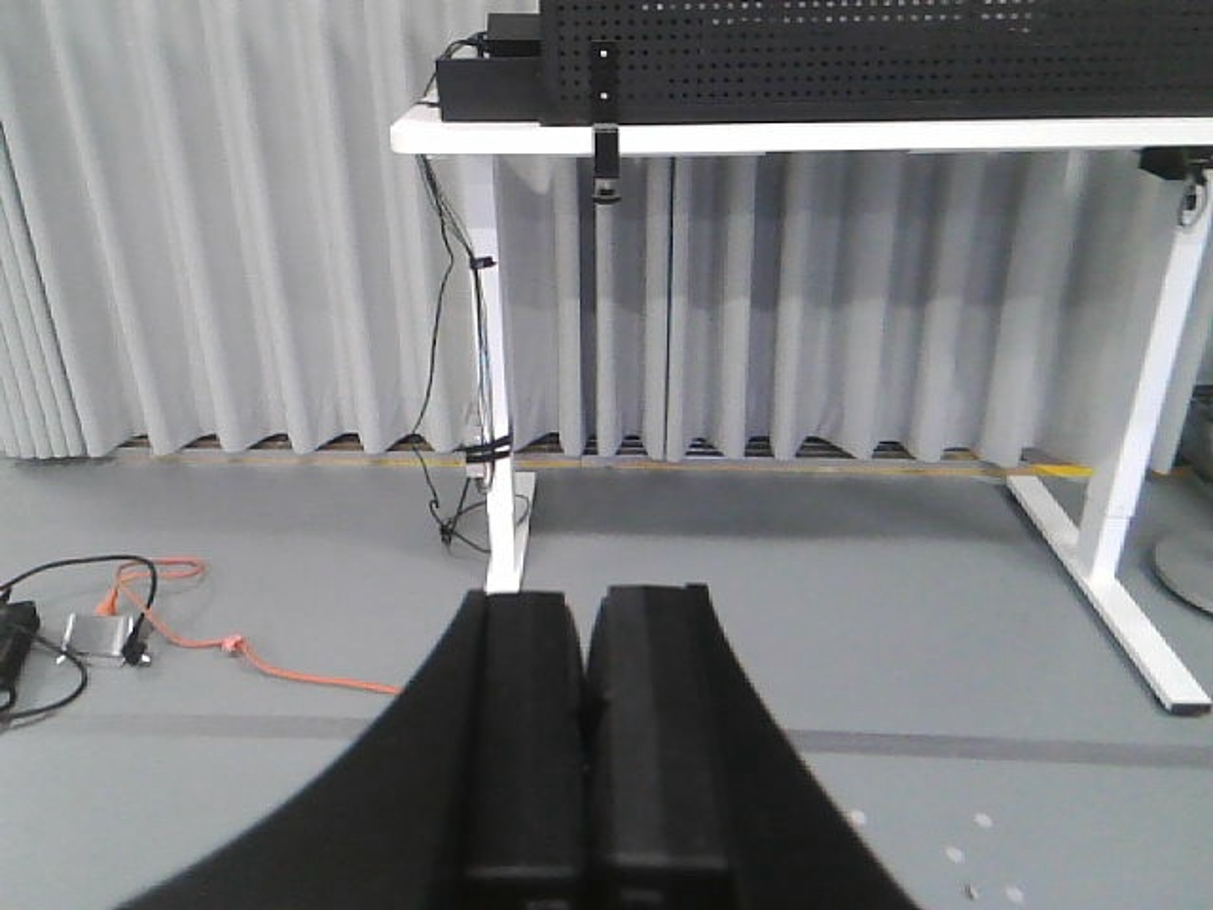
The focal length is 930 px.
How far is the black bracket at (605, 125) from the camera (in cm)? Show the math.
True size ≈ 17.9 cm
Edges: (602, 42), (608, 203)
Size in the image = √((608 - 602)² + (203 - 42)²) = 161 px
Distance = focal length · true size / size in the image = 930 · 17.9 / 161 = 103.4 cm
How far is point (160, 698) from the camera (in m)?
1.437
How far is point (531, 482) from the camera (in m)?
1.985
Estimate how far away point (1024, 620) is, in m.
1.595
